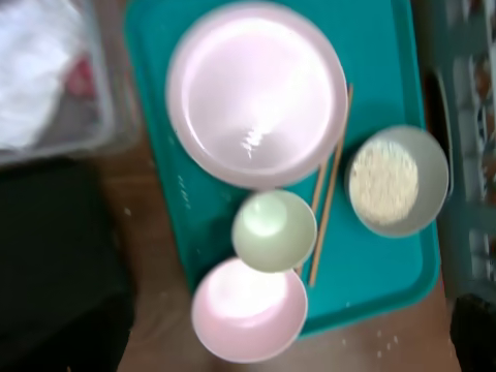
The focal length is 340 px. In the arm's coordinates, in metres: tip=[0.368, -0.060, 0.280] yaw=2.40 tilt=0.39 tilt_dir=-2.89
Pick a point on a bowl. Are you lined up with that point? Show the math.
Bowl: at (248, 301)
Spot straight below the gripper: (237, 185)
Gap right in the image ~ 0.012 m
Gap up in the image ~ -0.136 m
Image right, in the arm's axes = (cos(yaw), sin(yaw)) = (cos(2.40), sin(2.40)) = (-0.737, 0.675)
Image up, in the arm's axes = (-sin(yaw), cos(yaw)) = (-0.675, -0.737)
Move = gap right * image right + gap up * image up = 0.012 * (-0.737, 0.675) + (-0.136) * (-0.675, -0.737) = (0.083, 0.108) m
Goal = tip + move = (0.368, -0.060) + (0.083, 0.108) = (0.451, 0.048) m
Length of the move = sqrt(0.083**2 + 0.108**2) = 0.136 m
Lined up (within 0.02 m)? 0.136 >= 0.02, so no
